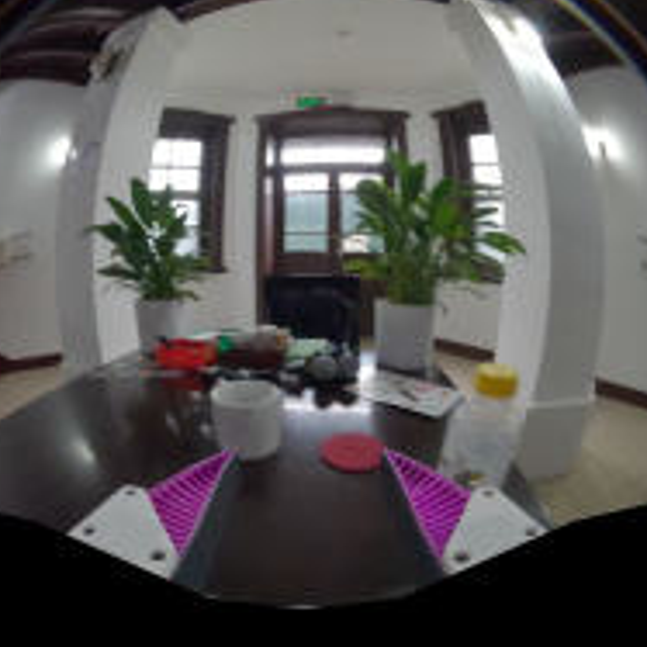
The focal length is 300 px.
### Taking depth into account, what's the distance between the yellow cap at column 496, row 382 and the dark table at column 299, row 531?
about 22.1 centimeters

### What's nearer the camera in this picture, the spot at column 119, row 309 or the yellow cap at column 496, row 382?
the yellow cap at column 496, row 382

### Please estimate how far the spot at column 302, row 406 lies from the white cup at column 247, row 416.
about 18.8 centimeters

### Report the point-to-point distance between the spot at column 524, row 365 and the spot at column 119, row 309.
about 204.6 centimeters

### In this picture, how far from the camera is the spot at column 302, row 406?
about 51.8 centimeters

### Is the white cup at column 247, row 416 less than 60 centimeters out from the lens?
yes

